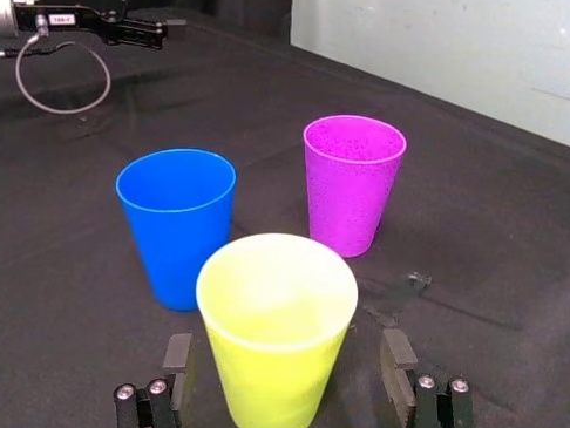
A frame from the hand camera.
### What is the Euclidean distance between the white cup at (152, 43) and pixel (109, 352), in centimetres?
Not in frame.

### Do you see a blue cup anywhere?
Yes.

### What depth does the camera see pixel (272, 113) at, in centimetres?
~51.0 centimetres.

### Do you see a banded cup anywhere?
No.

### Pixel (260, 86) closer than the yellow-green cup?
No.

